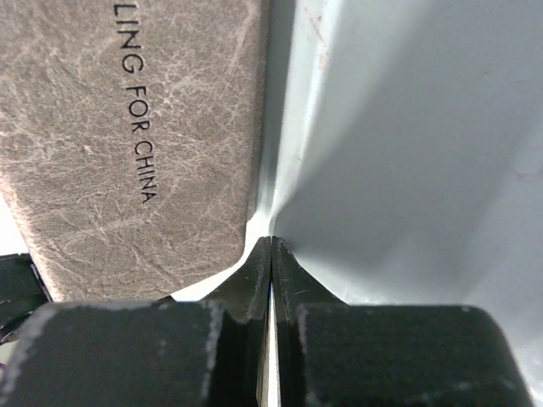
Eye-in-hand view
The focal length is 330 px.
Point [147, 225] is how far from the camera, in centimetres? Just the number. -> 9.9
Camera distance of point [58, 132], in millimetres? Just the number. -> 73
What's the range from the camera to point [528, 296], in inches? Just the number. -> 3.3
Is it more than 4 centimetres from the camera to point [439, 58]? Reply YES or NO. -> YES.
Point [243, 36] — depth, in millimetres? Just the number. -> 85
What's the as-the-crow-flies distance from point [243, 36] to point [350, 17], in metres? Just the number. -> 0.031
